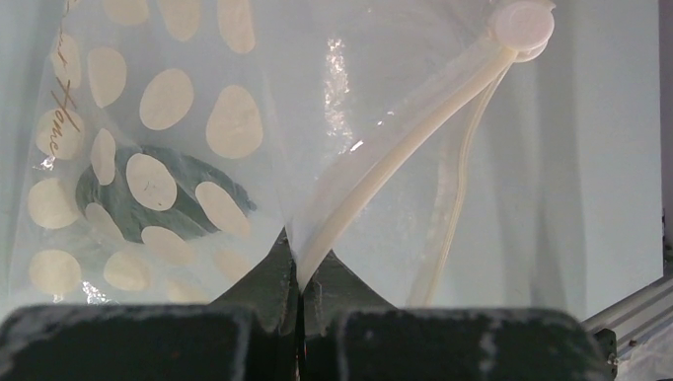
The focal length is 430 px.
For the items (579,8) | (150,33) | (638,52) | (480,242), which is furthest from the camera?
(638,52)

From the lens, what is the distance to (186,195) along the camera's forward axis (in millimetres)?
258

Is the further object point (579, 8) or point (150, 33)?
point (579, 8)

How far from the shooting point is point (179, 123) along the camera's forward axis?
0.26 metres

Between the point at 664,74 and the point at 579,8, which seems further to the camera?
the point at 664,74

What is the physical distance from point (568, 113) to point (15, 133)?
0.51m

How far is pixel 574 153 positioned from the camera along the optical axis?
1.625 ft

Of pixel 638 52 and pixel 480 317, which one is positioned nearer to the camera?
pixel 480 317

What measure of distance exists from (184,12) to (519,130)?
347 mm

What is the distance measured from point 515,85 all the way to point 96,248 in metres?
0.40

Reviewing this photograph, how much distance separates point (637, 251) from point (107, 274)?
2.059ft

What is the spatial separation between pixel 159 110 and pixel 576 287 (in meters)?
0.51

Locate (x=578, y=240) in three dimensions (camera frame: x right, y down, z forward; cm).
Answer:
(28.3, 5.8, 51.7)

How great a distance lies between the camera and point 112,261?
0.837 ft

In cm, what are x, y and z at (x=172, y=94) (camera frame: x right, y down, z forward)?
(-10.2, -5.9, 25.4)

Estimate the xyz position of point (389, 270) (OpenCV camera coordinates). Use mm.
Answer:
(46, 72, 387)

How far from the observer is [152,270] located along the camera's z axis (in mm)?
260

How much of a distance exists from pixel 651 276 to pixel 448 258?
375 mm

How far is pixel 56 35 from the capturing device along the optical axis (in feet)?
0.79

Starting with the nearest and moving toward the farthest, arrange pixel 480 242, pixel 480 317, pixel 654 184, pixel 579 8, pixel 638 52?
pixel 480 317, pixel 480 242, pixel 579 8, pixel 638 52, pixel 654 184

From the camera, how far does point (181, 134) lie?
257 millimetres

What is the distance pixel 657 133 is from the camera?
0.57 meters

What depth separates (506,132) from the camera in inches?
17.25
